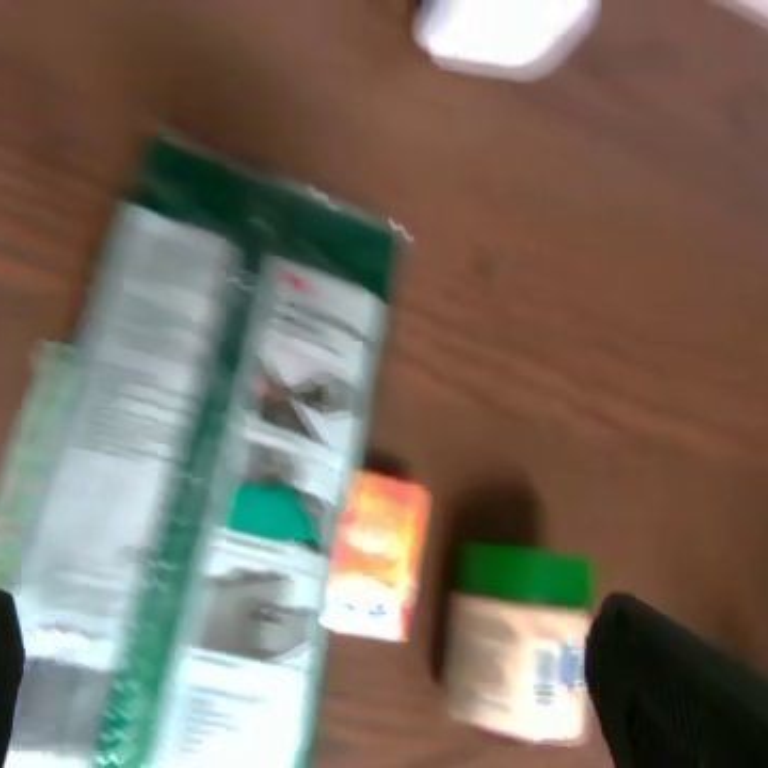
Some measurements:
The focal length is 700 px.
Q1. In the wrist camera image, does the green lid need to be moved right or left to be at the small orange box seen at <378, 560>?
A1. left

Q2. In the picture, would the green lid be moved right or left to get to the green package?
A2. left

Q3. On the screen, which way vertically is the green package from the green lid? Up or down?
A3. up

